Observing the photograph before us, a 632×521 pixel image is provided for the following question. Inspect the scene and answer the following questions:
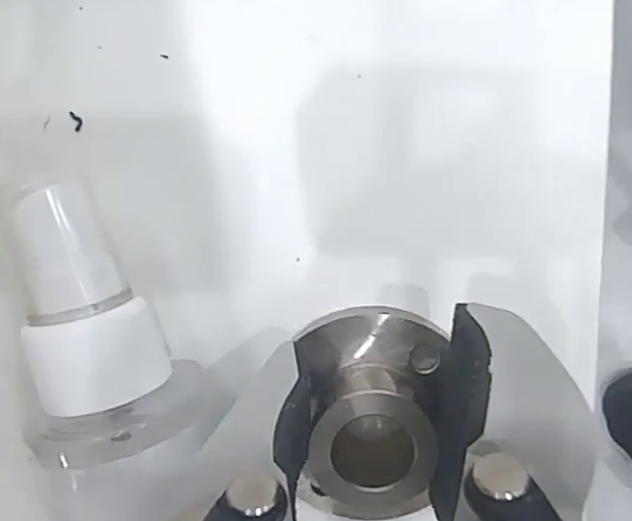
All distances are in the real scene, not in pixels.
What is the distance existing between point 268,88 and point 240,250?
0.04 m

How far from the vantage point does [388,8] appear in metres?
0.12

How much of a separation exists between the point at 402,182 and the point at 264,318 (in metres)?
0.05

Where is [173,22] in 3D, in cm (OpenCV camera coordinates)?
(-3.0, -4.8, 12.9)

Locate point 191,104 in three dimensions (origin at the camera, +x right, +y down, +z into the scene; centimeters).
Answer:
(-2.8, -3.3, 13.2)

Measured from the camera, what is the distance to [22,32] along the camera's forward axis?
0.435 feet

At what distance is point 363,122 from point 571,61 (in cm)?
4.7

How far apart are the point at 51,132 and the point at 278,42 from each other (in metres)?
0.05

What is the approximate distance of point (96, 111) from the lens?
13.5cm

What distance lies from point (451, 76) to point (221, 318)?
0.253ft

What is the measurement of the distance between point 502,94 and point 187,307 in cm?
8.9

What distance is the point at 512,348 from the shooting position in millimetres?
104

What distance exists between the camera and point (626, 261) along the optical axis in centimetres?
73.3

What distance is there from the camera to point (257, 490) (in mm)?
81

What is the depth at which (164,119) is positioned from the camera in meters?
0.13

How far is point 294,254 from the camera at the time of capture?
0.448 ft

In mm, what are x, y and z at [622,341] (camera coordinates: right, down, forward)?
(437, 115, 760)

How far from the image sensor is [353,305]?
137 mm
